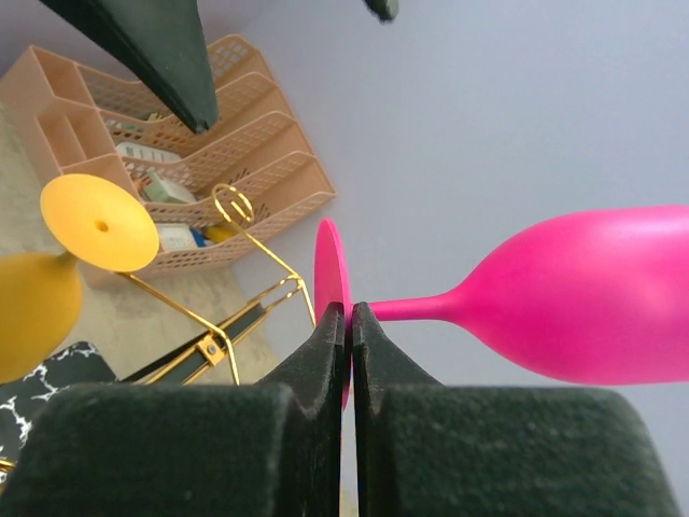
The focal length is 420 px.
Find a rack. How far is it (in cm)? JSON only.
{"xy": [72, 112], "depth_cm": 59.5}
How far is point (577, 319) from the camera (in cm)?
15.8
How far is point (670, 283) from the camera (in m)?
0.155
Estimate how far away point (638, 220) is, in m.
0.168
